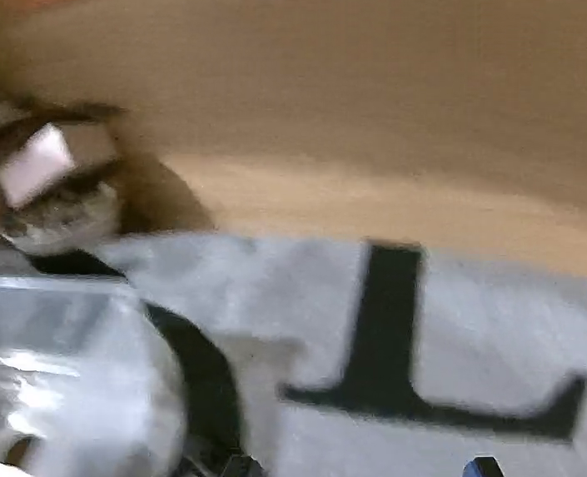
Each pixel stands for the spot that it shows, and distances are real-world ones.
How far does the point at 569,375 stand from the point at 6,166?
0.418 m

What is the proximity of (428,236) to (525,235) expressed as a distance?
0.076m

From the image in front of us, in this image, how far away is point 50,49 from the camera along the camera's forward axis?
0.377 metres

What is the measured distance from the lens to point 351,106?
1.164 ft

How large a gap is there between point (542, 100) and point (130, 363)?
305 mm

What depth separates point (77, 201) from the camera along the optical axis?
0.365m

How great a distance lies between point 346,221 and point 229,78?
0.143 metres

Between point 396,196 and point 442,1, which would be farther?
point 396,196

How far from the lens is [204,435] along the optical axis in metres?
0.243

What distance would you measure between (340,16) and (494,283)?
0.667ft

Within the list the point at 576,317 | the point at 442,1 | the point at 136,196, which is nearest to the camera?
the point at 576,317

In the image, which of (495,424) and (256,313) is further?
(256,313)

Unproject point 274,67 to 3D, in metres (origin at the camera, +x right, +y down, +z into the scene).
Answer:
(-0.016, -0.122, 0.352)

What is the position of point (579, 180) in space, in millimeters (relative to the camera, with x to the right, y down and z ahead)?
(204, -51, 332)

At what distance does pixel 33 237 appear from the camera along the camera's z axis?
1.141 feet

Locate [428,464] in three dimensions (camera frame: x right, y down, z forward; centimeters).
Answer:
(6.3, 10.6, 22.1)

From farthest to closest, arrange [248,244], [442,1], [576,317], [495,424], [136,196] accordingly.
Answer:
[136,196] → [248,244] → [442,1] → [576,317] → [495,424]

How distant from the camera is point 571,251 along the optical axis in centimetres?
36.2

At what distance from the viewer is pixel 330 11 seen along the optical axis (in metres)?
0.322

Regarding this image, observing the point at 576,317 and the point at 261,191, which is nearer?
the point at 576,317

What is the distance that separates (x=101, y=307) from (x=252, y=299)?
0.111 metres

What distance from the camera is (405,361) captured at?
0.277 m

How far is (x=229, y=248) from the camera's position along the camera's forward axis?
374mm
